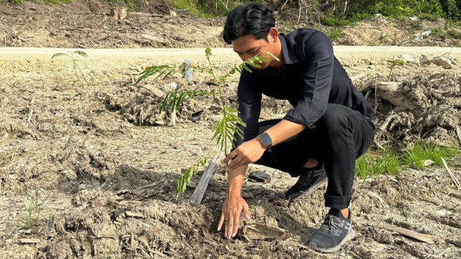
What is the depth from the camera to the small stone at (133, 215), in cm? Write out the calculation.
Edges: (124, 213), (144, 216)
Actual span parallel to the image plane ≈ 14.0 cm
Span in pixels = √((144 - 124)² + (216 - 213)²) = 20 px
Focal length ≈ 400 px
Distance = focal length × actual span / span in pixels = 400 × 14.0 / 20 = 280.0 cm
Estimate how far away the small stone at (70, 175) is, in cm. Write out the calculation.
Edges: (65, 169), (75, 179)
Actual span parallel to the image plane ≈ 13.5 cm
Span in pixels = √((75 - 65)² + (179 - 169)²) = 14 px
Distance = focal length × actual span / span in pixels = 400 × 13.5 / 14 = 385.7 cm
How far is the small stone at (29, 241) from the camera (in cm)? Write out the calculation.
Edges: (17, 241), (40, 241)
Actual span parallel to the image plane ≈ 15.3 cm
Span in pixels = 40 - 17 = 23 px
Distance = focal length × actual span / span in pixels = 400 × 15.3 / 23 = 266.1 cm
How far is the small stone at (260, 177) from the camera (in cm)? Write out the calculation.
Edges: (249, 174), (269, 178)
Actual span parallel to the image plane ≈ 19.8 cm
Span in pixels = √((269 - 249)² + (178 - 174)²) = 20 px
Distance = focal length × actual span / span in pixels = 400 × 19.8 / 20 = 396.0 cm
